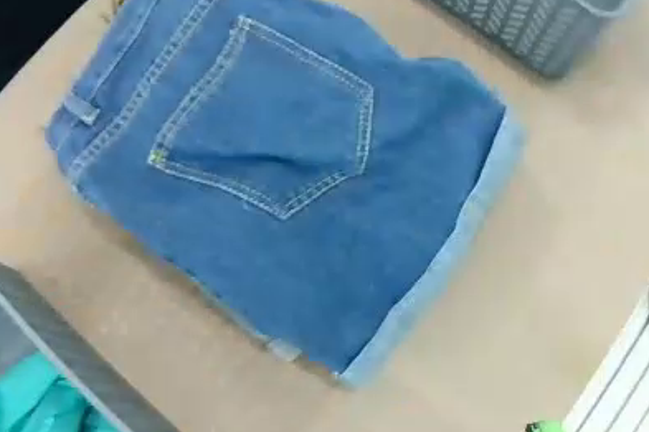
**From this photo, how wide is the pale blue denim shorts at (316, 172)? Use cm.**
The pale blue denim shorts at (316, 172): about 21.3 cm.

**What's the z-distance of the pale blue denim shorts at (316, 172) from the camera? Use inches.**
Somewhere near 15.9 in.

